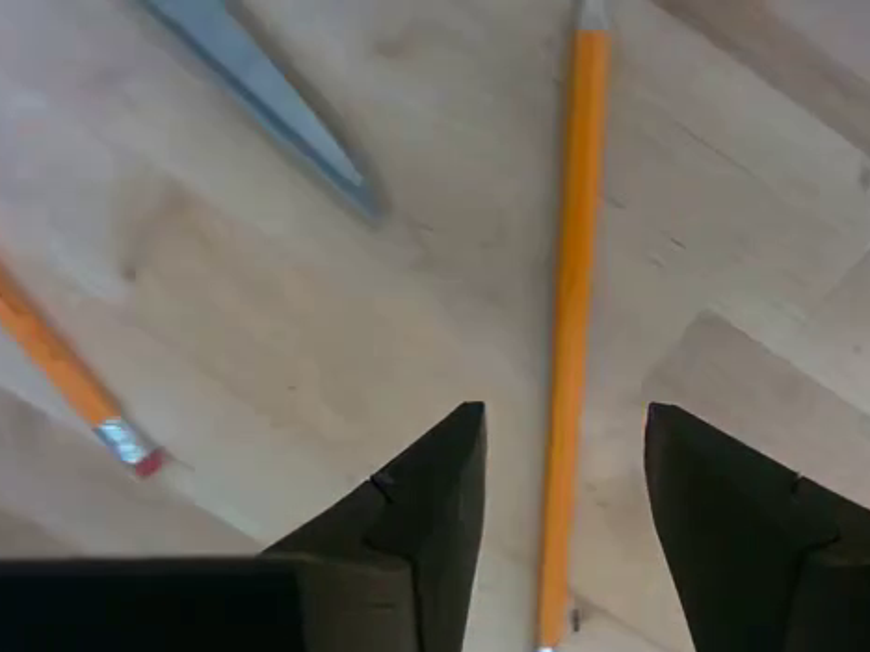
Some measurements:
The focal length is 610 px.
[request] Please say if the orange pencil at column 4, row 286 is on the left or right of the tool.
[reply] left
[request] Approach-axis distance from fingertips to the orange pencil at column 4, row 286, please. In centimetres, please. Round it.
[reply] 6
